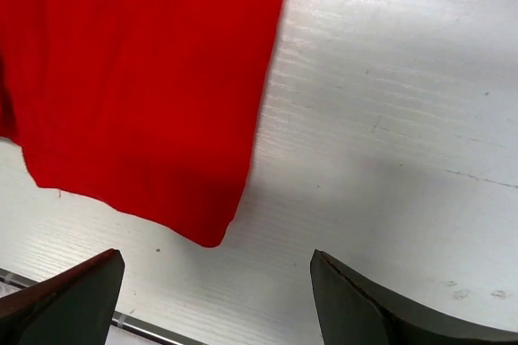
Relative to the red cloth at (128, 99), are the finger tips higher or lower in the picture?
lower
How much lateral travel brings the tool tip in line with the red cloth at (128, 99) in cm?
left: 4 cm
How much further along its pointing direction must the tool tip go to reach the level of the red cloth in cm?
6 cm
